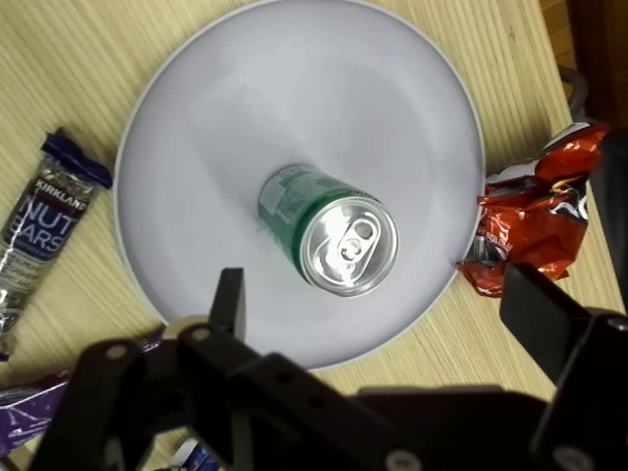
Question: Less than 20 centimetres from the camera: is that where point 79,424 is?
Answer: yep

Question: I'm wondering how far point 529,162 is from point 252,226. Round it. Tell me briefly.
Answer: I'd say 19 centimetres.

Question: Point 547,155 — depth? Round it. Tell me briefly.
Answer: Point 547,155 sits about 32 centimetres away.

